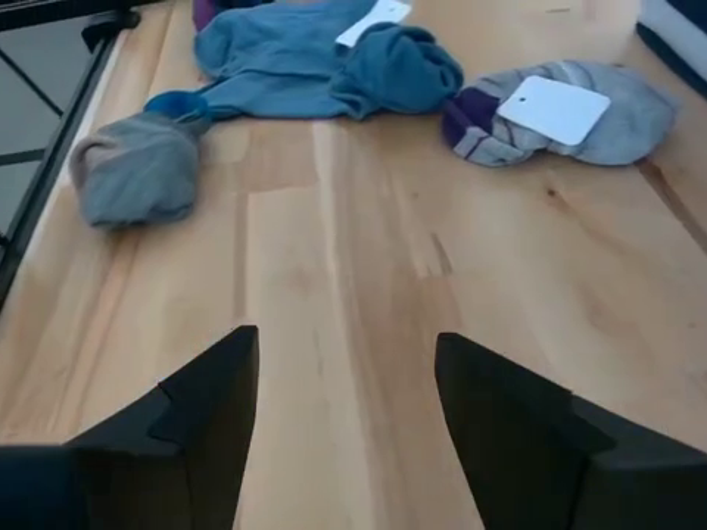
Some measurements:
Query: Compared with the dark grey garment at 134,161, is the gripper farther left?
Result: no
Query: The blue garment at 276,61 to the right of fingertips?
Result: no
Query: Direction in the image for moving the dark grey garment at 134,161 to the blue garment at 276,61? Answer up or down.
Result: up
